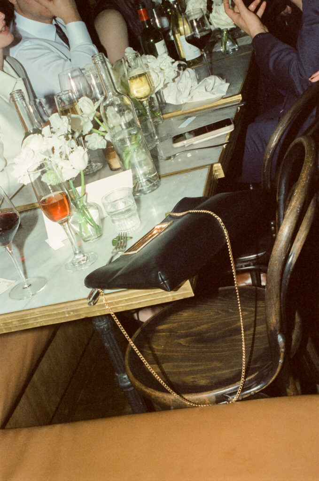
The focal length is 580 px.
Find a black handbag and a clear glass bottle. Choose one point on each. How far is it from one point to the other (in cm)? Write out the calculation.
Black handbag: pixel (182, 243), depth ~ 76.7 cm
Clear glass bottle: pixel (126, 131), depth ~ 113.0 cm
Offset across the image ~ 23.6 cm
Depth offset = 113.0 - 76.7 = 36.3 cm
Distance = sqrt(offset across the image**2 + depth offset**2) = sqrt(23.6**2 + 36.3**2) = 43.3 cm
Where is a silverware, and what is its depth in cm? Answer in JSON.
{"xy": [114, 253], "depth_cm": 93.4}
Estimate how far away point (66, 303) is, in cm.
85.9
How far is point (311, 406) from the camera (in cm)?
80.5
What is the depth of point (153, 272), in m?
0.745
